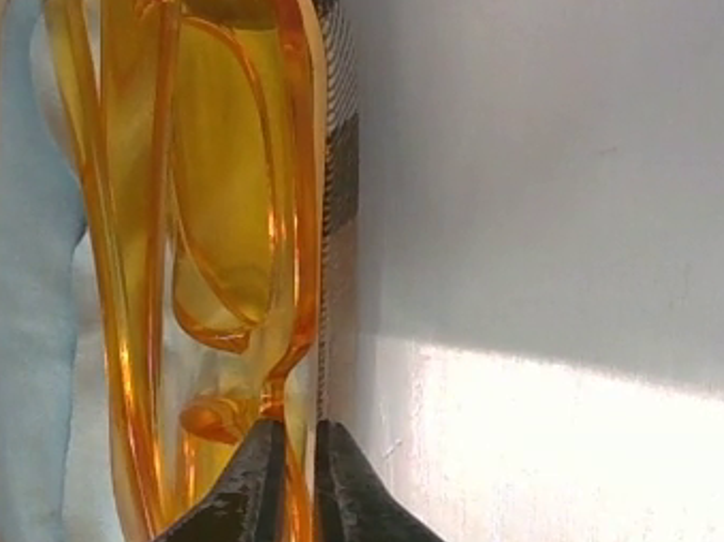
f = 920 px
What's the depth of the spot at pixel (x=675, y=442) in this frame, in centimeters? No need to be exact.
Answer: 15 centimeters
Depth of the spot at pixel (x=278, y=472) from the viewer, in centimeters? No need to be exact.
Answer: 12 centimeters
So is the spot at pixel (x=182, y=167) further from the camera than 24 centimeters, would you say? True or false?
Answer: False
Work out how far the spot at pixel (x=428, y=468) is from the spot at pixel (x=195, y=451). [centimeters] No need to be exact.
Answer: 5 centimeters
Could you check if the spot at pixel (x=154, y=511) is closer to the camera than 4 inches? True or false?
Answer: False
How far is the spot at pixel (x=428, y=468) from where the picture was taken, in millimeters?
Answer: 171 millimeters
